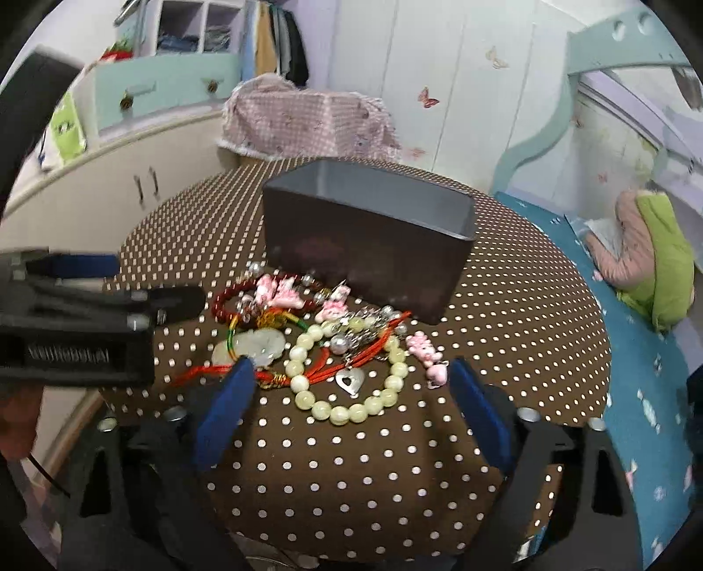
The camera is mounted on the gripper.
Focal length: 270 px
pixel (346, 105) depth (from camera) = 94.3 centimeters
measured depth of pixel (258, 155) = 102.0 centimeters
pixel (531, 86) depth value = 94.9 centimeters
pixel (258, 155) → pixel (531, 86) length = 151.9 centimeters
pixel (346, 105) distance from pixel (483, 108) = 83.6 centimeters
